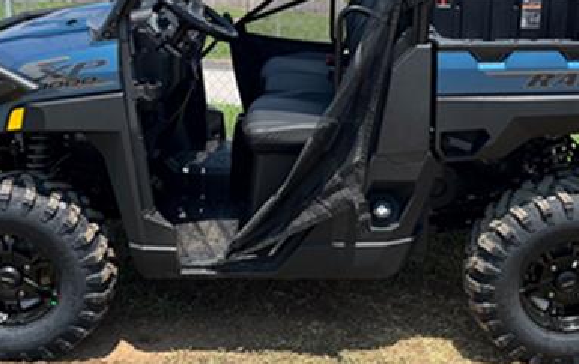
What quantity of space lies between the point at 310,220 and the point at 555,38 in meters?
2.25

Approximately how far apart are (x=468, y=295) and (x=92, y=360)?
151 cm

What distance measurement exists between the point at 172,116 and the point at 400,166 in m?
1.17

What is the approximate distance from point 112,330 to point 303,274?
0.90 m

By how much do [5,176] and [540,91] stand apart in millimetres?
2067

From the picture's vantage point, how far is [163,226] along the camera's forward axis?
10.8ft

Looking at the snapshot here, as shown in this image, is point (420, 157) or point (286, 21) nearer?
point (420, 157)

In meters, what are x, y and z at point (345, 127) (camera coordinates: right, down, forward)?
(0.20, -0.20, 3.12)

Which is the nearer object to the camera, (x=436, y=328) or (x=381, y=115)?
(x=381, y=115)

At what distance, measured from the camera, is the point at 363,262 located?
332 cm

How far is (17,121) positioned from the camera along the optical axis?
317 cm

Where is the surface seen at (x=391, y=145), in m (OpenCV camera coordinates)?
(0.38, -0.14, 3.16)

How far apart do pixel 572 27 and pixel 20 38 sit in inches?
115

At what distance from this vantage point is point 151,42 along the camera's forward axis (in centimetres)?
338

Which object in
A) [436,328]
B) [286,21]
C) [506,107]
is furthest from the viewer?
[286,21]

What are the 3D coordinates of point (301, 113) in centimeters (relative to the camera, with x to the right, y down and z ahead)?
(5, -27, 336)

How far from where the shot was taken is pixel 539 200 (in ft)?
10.8

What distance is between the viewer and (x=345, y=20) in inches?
129

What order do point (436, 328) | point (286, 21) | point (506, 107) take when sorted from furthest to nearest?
point (286, 21), point (436, 328), point (506, 107)

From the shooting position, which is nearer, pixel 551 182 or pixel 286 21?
pixel 551 182

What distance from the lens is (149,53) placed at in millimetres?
3403

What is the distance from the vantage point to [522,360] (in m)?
3.36

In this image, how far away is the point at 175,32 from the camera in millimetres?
3420
